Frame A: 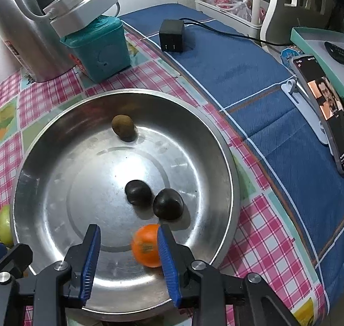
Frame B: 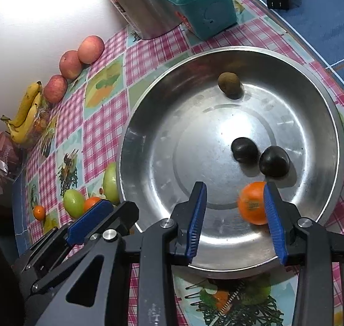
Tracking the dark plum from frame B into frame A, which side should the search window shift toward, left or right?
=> left
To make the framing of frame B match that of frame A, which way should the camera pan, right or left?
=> right
